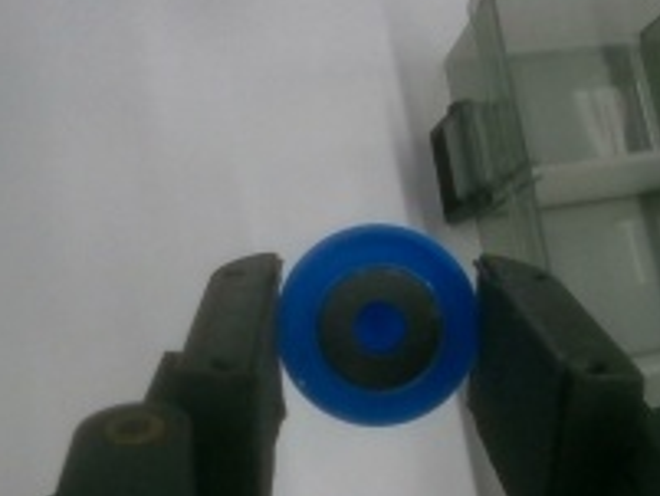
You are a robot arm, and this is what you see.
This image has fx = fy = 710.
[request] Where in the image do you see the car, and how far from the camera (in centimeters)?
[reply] The camera can't see the car from here.
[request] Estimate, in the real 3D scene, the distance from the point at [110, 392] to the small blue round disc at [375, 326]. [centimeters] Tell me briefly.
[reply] They're about 11.4 cm apart.
